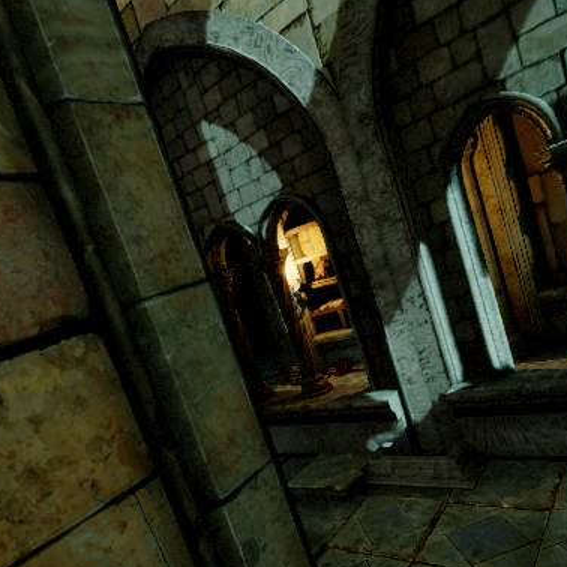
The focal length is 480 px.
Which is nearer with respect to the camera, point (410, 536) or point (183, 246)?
point (183, 246)

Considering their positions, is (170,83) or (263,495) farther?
(170,83)

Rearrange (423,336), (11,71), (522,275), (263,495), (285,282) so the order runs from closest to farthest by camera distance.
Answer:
1. (11,71)
2. (263,495)
3. (423,336)
4. (285,282)
5. (522,275)

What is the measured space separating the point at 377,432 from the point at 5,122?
461 centimetres

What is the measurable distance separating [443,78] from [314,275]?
5.95 m

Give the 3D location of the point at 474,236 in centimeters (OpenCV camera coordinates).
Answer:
(170, -38, 452)

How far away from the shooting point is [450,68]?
437 centimetres

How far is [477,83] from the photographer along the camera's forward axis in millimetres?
4266

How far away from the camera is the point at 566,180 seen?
3.99m

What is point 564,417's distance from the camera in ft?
13.6

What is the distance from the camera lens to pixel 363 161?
4834 millimetres

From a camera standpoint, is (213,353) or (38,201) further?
(213,353)

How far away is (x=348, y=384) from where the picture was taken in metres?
5.90

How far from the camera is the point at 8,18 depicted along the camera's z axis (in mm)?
1890

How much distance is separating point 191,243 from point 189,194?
14.1ft

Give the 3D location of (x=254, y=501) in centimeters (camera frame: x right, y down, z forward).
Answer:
(-14, 106, 219)

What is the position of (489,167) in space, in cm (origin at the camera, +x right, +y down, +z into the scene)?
(286, -155, 720)

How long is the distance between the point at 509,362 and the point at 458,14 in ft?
9.76

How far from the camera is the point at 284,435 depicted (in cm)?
612

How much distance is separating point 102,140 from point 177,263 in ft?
1.94

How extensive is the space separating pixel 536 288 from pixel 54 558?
7.31 metres

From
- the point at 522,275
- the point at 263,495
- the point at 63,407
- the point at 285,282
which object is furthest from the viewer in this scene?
the point at 522,275

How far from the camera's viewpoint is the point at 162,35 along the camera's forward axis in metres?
5.92
